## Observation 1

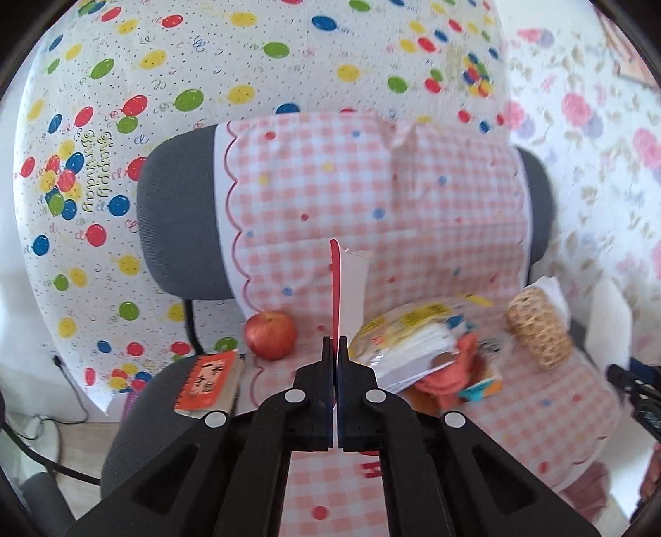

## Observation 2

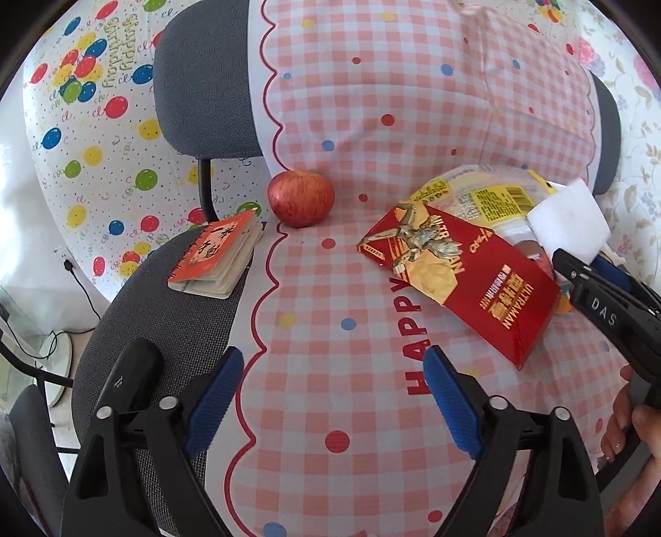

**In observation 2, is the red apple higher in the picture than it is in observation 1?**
Yes

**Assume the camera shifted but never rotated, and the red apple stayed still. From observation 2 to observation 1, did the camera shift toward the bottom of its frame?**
No

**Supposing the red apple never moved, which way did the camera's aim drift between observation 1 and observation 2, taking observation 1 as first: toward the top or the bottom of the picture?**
The bottom

